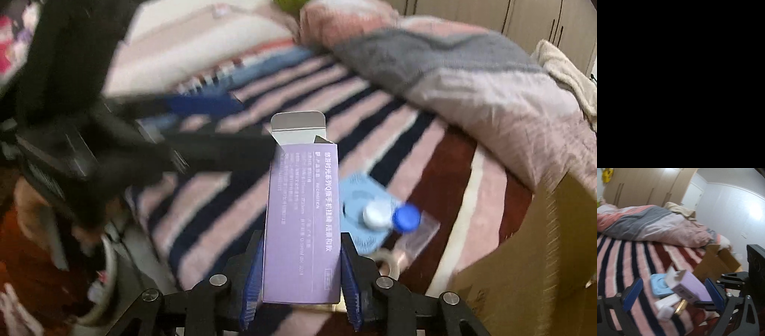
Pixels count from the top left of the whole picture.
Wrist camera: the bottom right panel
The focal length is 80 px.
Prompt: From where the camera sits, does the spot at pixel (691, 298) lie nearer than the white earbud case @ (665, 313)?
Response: yep

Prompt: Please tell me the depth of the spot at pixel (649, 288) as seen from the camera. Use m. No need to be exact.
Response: It's roughly 0.23 m from the lens.

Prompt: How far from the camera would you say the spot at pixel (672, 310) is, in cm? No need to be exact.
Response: About 18 cm.

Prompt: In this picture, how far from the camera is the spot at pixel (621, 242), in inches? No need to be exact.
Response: Approximately 14 in.

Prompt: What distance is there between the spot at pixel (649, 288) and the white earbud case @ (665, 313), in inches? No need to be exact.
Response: Around 4 in, point to point.

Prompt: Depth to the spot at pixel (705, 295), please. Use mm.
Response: It's roughly 139 mm from the lens.

